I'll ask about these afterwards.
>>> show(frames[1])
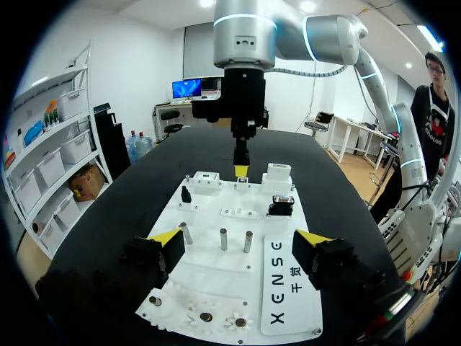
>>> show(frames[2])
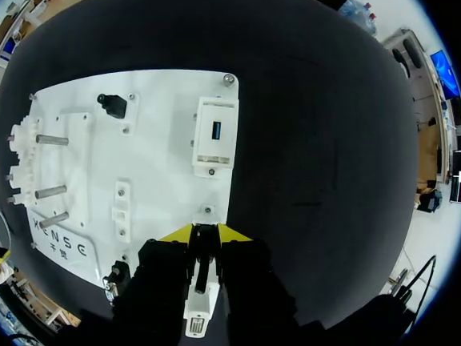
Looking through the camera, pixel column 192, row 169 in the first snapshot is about 0.39 m away.
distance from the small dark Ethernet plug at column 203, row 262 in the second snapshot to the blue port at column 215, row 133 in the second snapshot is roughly 0.08 m
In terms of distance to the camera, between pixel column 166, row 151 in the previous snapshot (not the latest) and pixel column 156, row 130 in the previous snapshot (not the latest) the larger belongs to pixel column 156, row 130 in the previous snapshot (not the latest).
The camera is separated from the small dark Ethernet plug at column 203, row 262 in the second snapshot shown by 0.08 m.
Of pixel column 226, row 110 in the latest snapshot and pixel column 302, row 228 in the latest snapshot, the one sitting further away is pixel column 302, row 228 in the latest snapshot.
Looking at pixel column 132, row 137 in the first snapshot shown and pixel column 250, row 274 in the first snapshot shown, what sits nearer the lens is pixel column 250, row 274 in the first snapshot shown.
